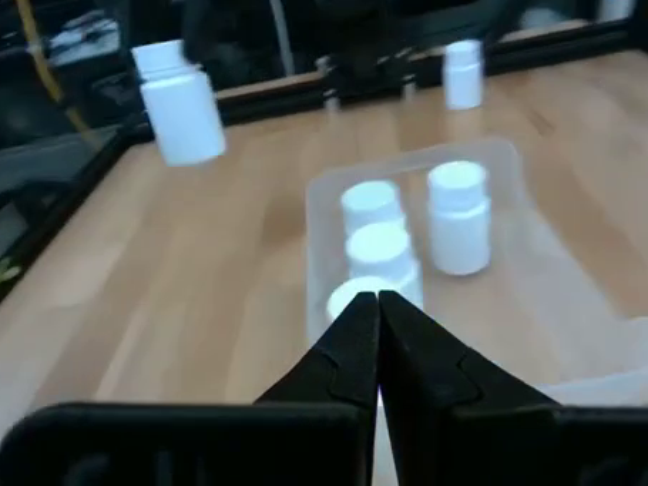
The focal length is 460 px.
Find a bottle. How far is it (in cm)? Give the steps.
Position in the image: (178, 96)
Endpoints: (163, 42), (196, 163)
Apparent size = sqrt((196 - 163)^2 + (163 - 42)^2) = 125 px
Real size: about 7.0 cm
Depth = focal length * real size / apparent size = 460 * 7.0 / 125 = 25.8 cm
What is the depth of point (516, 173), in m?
0.422
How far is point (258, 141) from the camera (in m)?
0.600
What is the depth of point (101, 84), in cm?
276.3
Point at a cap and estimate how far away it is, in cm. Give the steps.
Position in the image: (456, 178)
Endpoints: (429, 185), (484, 185)
Apparent size = 484 - 429 = 55 px
Real size: about 3.5 cm
Depth = focal length * real size / apparent size = 460 * 3.5 / 55 = 29.3 cm
